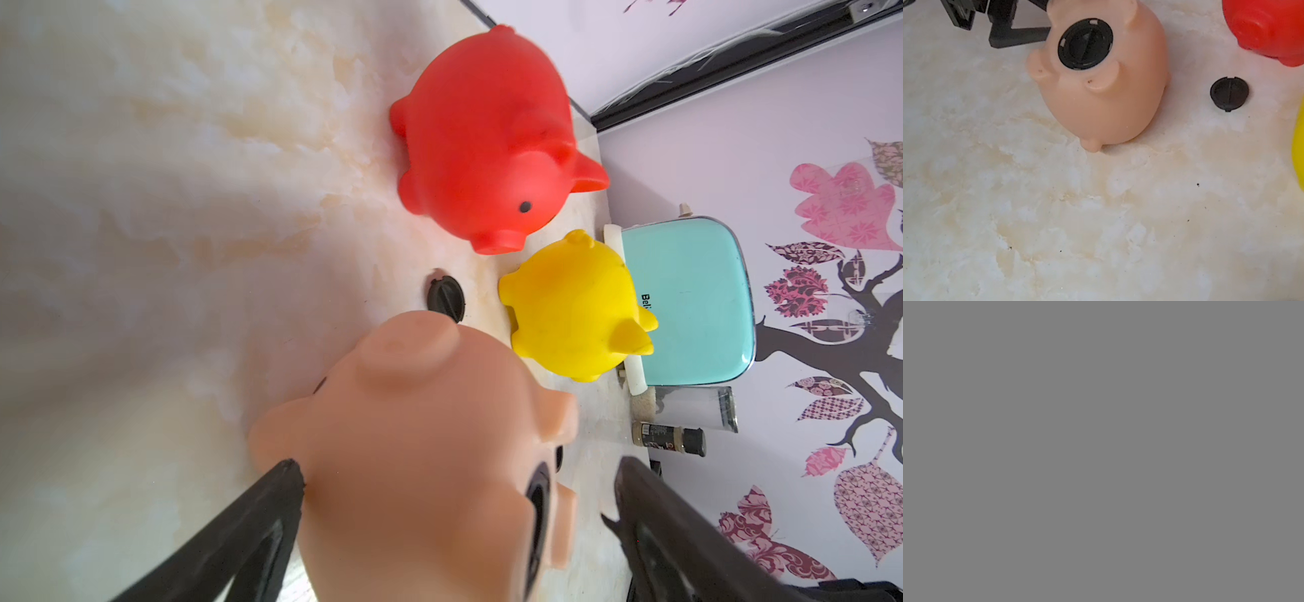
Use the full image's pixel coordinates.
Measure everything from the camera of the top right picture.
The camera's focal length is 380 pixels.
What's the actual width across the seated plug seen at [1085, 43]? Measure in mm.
approx. 44 millimeters

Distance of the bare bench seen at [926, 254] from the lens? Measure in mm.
approx. 334 millimeters

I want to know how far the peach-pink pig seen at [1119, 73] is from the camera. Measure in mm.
approx. 271 millimeters

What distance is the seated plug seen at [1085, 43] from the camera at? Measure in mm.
approx. 287 millimeters

